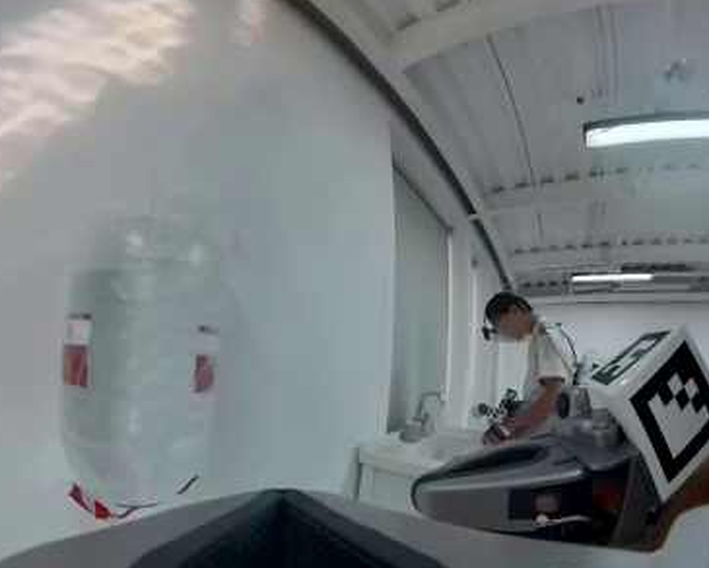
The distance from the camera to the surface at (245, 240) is 77.8 centimeters.
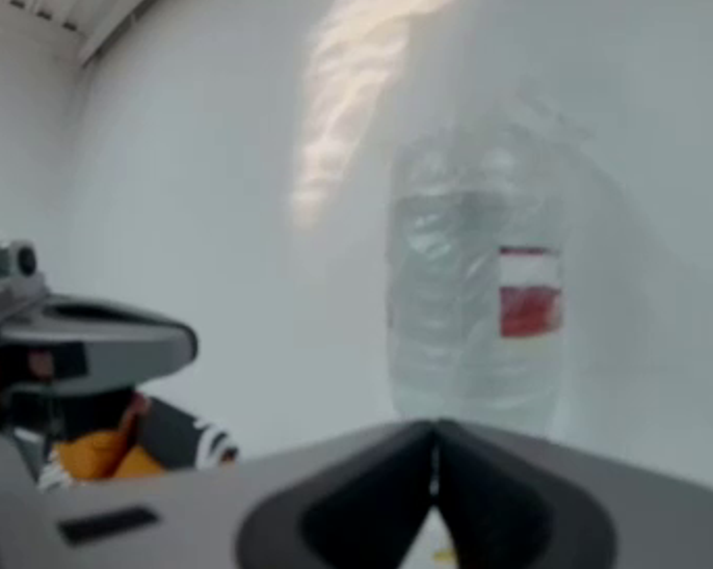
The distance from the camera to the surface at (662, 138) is 36.2 centimeters.
